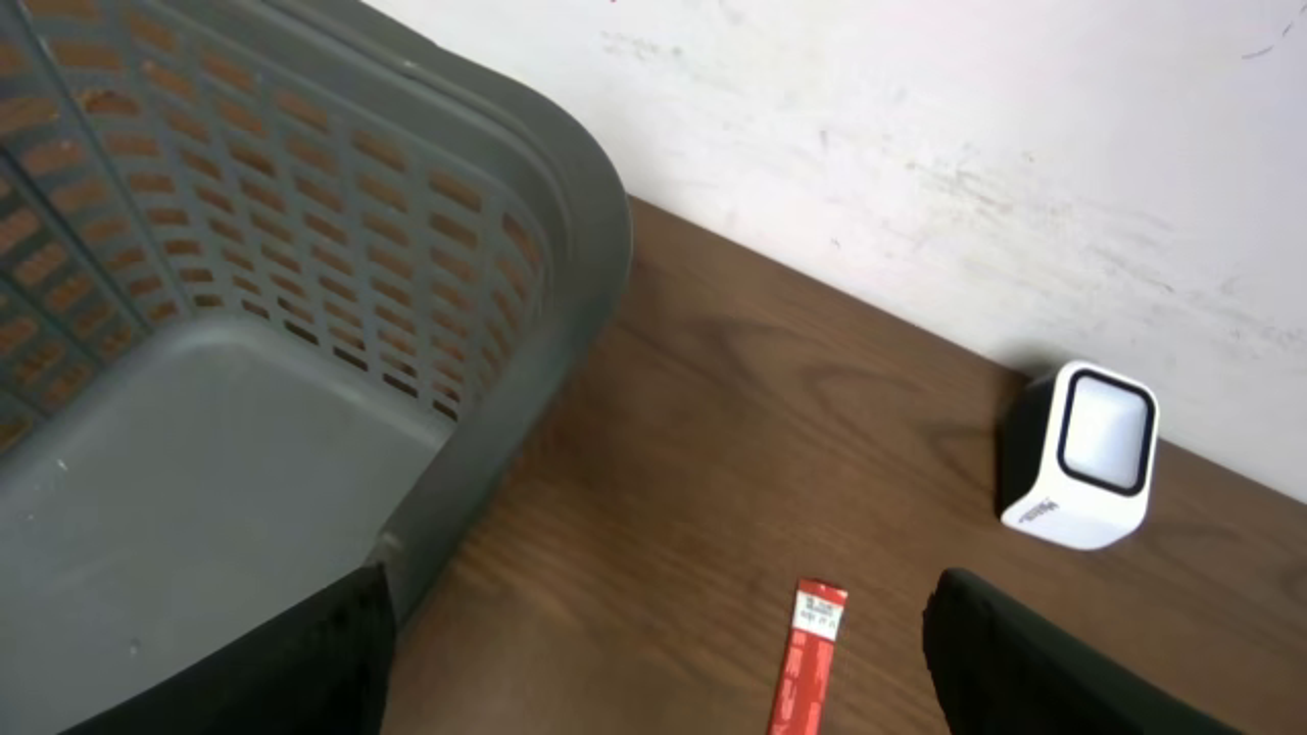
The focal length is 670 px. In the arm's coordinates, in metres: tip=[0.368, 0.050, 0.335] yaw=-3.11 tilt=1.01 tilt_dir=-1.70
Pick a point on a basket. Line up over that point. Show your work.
Basket: pixel (315, 217)
Where the gripper would land: (511, 717)
Gap right in the picture ≈ -0.129 m
Gap up in the picture ≈ 0.206 m
Picture right, in the arm's axes = (cos(yaw), sin(yaw)) = (cos(-3.11), sin(-3.11)) = (-1.000, -0.032)
Picture up, in the arm's axes = (-sin(yaw), cos(yaw)) = (0.032, -1.000)
Move = gap right × picture right + gap up × picture up = -0.129 × (-1.000, -0.032) + 0.206 × (0.032, -1.000) = (0.136, -0.202) m
Goal = tip + move = (0.368, 0.050) + (0.136, -0.202) = (0.504, -0.152) m
Distance to move = √(0.136² + (-0.202)²) = 0.244 m
Lined up before the move (within 0.02 m)? 0.244 ≥ 0.02, so no
